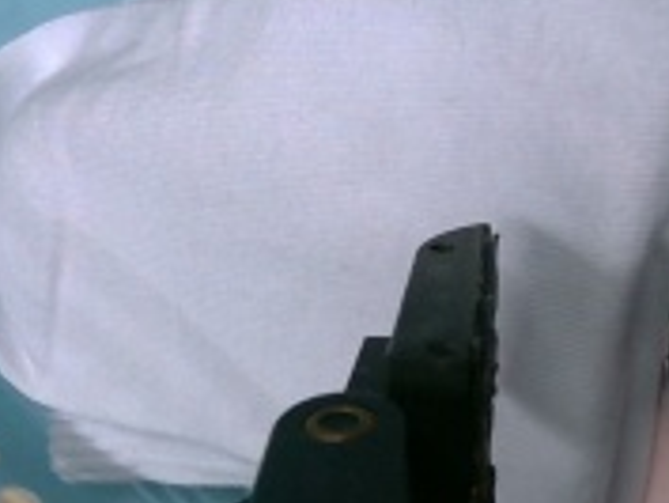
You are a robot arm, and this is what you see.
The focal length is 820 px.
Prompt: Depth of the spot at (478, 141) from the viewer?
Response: 107 mm

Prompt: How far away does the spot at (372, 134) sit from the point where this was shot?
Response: 120 mm

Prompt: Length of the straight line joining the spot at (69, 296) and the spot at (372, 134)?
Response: 70 mm

